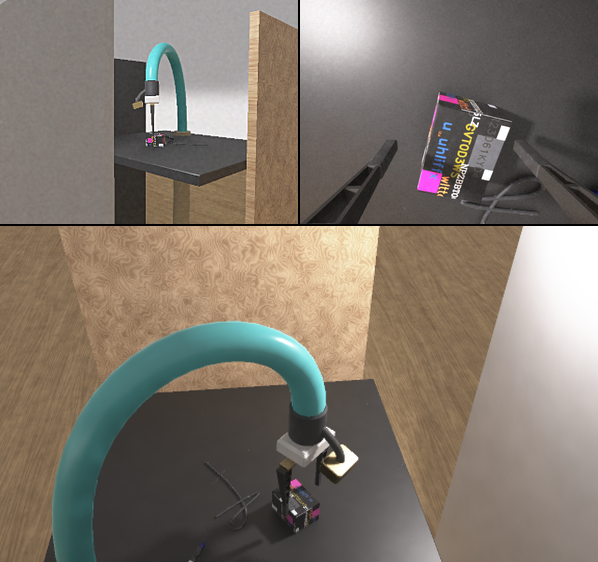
Query: camera to the box at <462, 148> distance pls
(Unit: centimetres)
Result: 11.8
Query: Roughly how far is the point at <553, 32> from the box at <462, 148> in the actual scene in centimetres?
Result: 12.3
Query: Along the viewing direction, how far away is the point at <376, 6> in centimetres?
Result: 13.1
Query: From the camera, how far is the point at <454, 24> in centimetres?
Result: 13.7
Query: Answer this for the image: the point at <371, 223> closer to the camera than the point at <364, 132>?
Result: no
Query: Can you tell how far the point at <355, 29> is from the camera in centimetres?
Result: 13.5
Query: What's the depth of the point at <339, 6> in this frame in centimetres?
Result: 13.0
